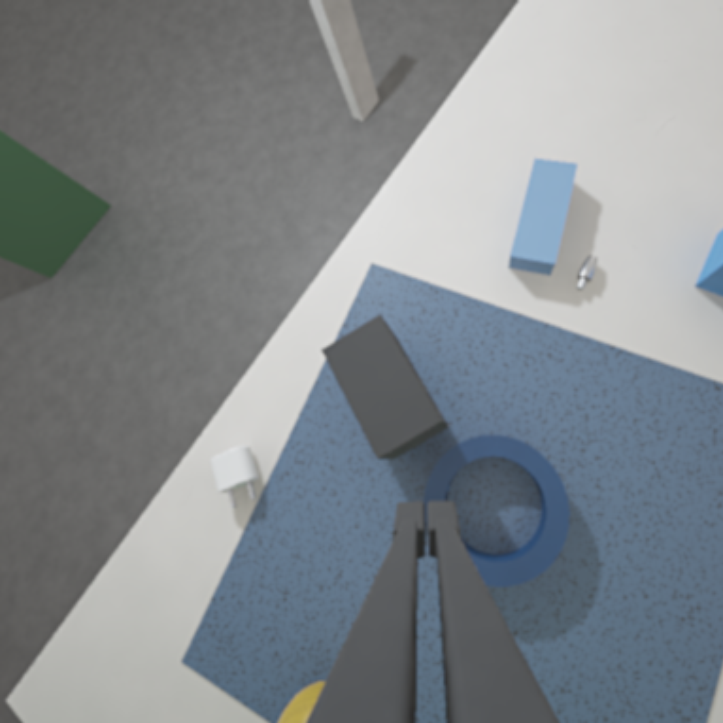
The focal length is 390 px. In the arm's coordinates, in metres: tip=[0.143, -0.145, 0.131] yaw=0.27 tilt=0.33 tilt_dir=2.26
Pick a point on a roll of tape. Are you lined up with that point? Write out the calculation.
Roll of tape: pixel (554, 501)
Where the gripper would land: (459, 477)
Offset right in the picture ≈ 0.071 m
Offset up in the picture ≈ -0.017 m
Picture right, in the arm's axes = (cos(yaw), sin(yaw)) = (cos(0.27), sin(0.27)) = (0.964, 0.267)
Picture up, in the arm's axes = (-sin(yaw), cos(yaw)) = (-0.267, 0.964)
Move = offset right × picture right + offset up × picture up = 0.071 × (0.964, 0.267) + (-0.017) × (-0.267, 0.964) = (0.073, 0.003) m
Goal = tip + move = (0.143, -0.145) + (0.073, 0.003) = (0.216, -0.142) m
Length of the move = √(0.073² + 0.003²) = 0.073 m
Lined up (within 0.02 m)? 0.073 ≥ 0.02, so no
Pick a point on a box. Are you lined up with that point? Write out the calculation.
Box: pixel (384, 389)
Where the gripper would land: (459, 477)
Offset right in the picture ≈ -0.050 m
Offset up in the picture ≈ 0.067 m
Picture right, in the arm's axes = (cos(yaw), sin(yaw)) = (cos(0.27), sin(0.27)) = (0.964, 0.267)
Picture up, in the arm's axes = (-sin(yaw), cos(yaw)) = (-0.267, 0.964)
Move = offset right × picture right + offset up × picture up = -0.050 × (0.964, 0.267) + 0.067 × (-0.267, 0.964) = (-0.066, 0.051) m
Goal = tip + move = (0.143, -0.145) + (-0.066, 0.051) = (0.077, -0.094) m
Length of the move = √((-0.066)² + 0.051²) = 0.083 m
Lined up (within 0.02 m)? 0.083 ≥ 0.02, so no
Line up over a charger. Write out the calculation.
Charger: pixel (235, 470)
Where the gripper would land: (459, 477)
Offset right in the picture ≈ -0.193 m
Offset up in the picture ≈ 0.009 m
Picture right, in the arm's axes = (cos(yaw), sin(yaw)) = (cos(0.27), sin(0.27)) = (0.964, 0.267)
Picture up, in the arm's axes = (-sin(yaw), cos(yaw)) = (-0.267, 0.964)
Move = offset right × picture right + offset up × picture up = -0.193 × (0.964, 0.267) + 0.009 × (-0.267, 0.964) = (-0.188, -0.043) m
Goal = tip + move = (0.143, -0.145) + (-0.188, -0.043) = (-0.045, -0.188) m
Length of the move = √((-0.188)² + (-0.043)²) = 0.193 m
Already lined up (within 0.02 m)? 0.193 ≥ 0.02, so no
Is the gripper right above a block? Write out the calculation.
Block: pixel (542, 216)
Where the gripper would land: (459, 477)
Offset right in the picture ≈ 0.084 m
Offset up in the picture ≈ 0.223 m
Picture right, in the arm's axes = (cos(yaw), sin(yaw)) = (cos(0.27), sin(0.27)) = (0.964, 0.267)
Picture up, in the arm's axes = (-sin(yaw), cos(yaw)) = (-0.267, 0.964)
Move = offset right × picture right + offset up × picture up = 0.084 × (0.964, 0.267) + 0.223 × (-0.267, 0.964) = (0.021, 0.237) m
Goal = tip + move = (0.143, -0.145) + (0.021, 0.237) = (0.164, 0.092) m
Length of the move = √(0.021² + 0.237²) = 0.238 m
Lined up (within 0.02 m)? 0.238 ≥ 0.02, so no
